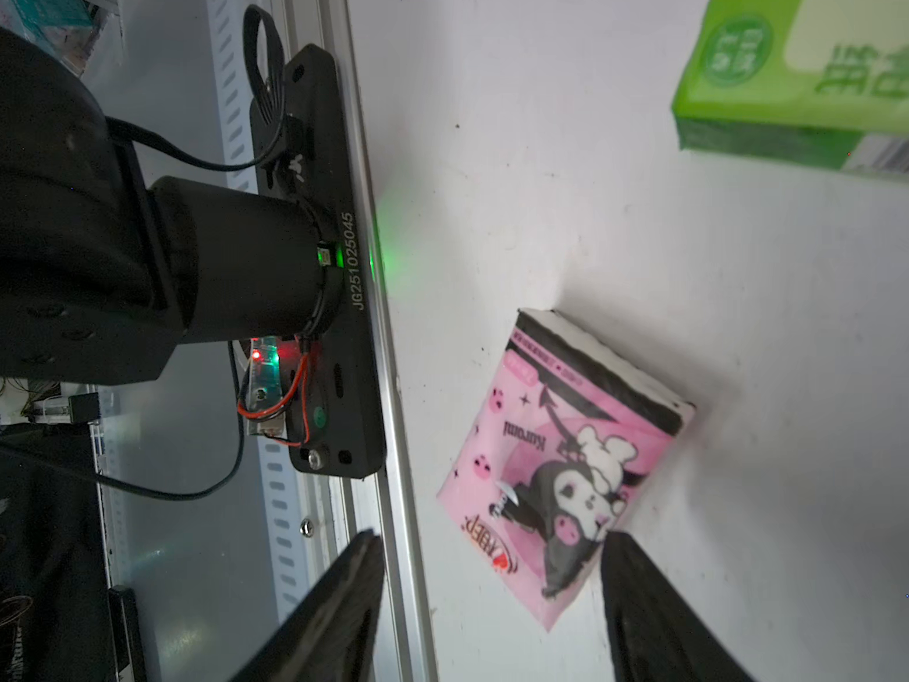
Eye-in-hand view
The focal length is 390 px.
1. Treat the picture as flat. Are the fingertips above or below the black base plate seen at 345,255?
below
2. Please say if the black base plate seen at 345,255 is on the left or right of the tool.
left
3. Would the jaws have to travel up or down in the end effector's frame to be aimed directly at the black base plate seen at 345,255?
up
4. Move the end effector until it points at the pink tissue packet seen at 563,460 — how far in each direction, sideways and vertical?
right 22 millimetres, up 11 millimetres
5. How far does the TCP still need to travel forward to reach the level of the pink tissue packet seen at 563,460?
18 millimetres
